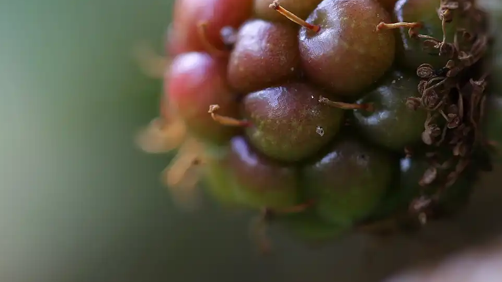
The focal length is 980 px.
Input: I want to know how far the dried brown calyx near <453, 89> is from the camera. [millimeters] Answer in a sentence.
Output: The dried brown calyx near <453, 89> appears at a camera distance of 48 mm.
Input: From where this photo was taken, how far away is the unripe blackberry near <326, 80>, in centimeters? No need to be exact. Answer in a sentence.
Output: From where the picture was taken, the unripe blackberry near <326, 80> is about 5 cm away.
